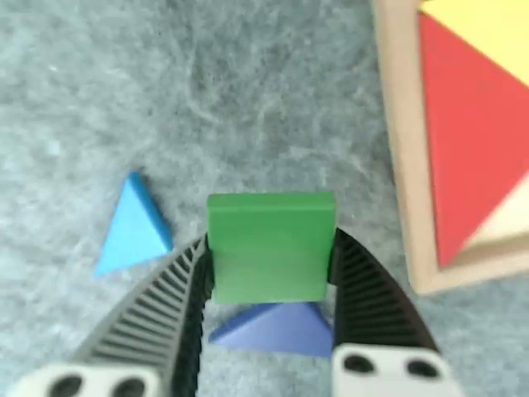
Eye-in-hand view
Q: Any idea how wide the green square is, in cm? Return JSON.
A: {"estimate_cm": 3.7}
Q: For my depth test, please say which of the yellow triangle located at (493, 25) and the blue triangle located at (138, 237) is the farther object. Return JSON.
A: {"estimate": "blue triangle"}
Q: how far apart the blue triangle located at (138, 237) and the yellow triangle located at (493, 25)
Answer in cm. Return JSON.
A: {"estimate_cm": 13.7}
